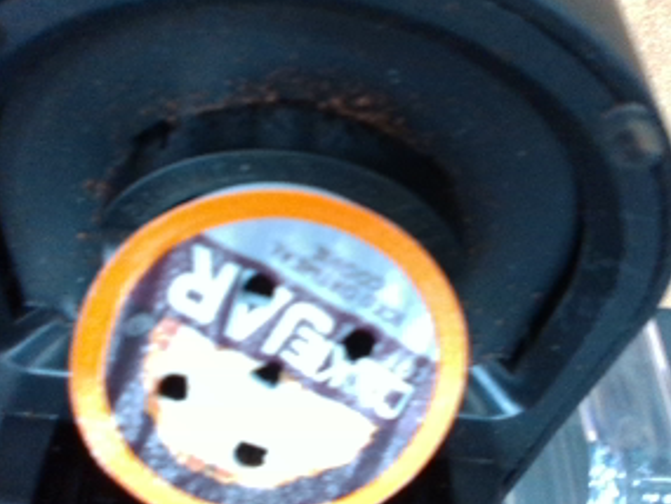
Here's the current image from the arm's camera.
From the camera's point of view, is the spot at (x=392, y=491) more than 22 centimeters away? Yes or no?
no
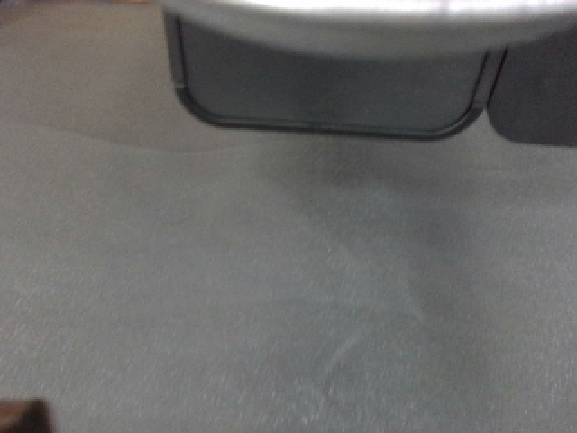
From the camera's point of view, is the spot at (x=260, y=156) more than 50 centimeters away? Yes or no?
no
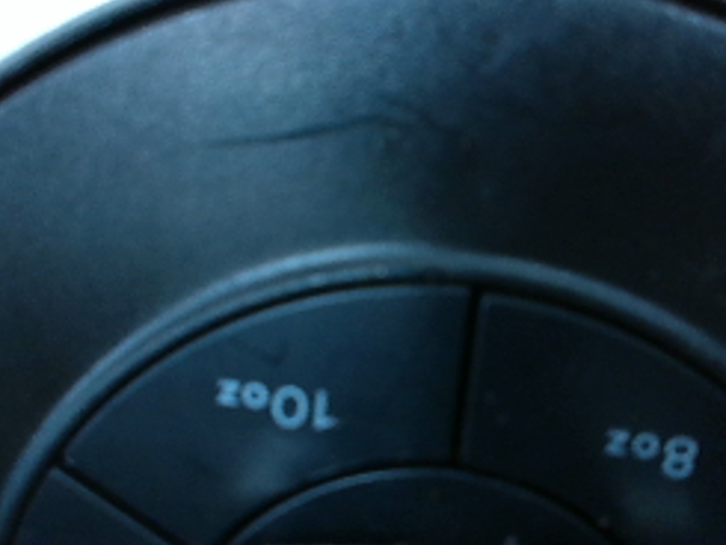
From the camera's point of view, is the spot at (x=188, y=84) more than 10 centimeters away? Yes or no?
no
